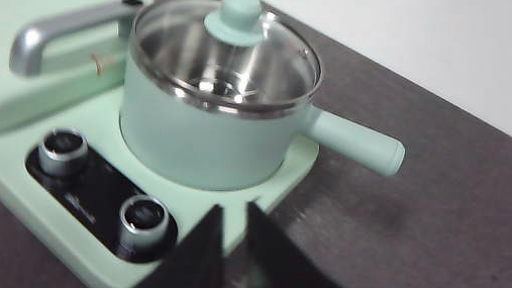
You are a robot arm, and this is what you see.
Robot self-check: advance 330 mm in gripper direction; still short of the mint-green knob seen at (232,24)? No.
